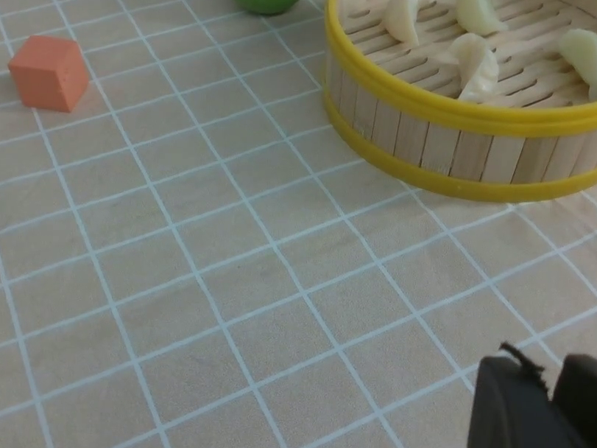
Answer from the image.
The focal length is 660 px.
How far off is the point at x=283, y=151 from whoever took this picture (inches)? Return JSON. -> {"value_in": 17.2}
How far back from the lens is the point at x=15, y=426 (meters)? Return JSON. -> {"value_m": 0.307}
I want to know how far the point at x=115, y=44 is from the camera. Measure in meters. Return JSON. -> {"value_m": 0.514}
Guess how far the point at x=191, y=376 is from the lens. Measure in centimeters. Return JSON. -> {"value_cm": 32.7}
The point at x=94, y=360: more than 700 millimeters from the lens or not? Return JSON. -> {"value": false}
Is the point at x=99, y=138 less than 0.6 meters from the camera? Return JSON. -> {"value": true}
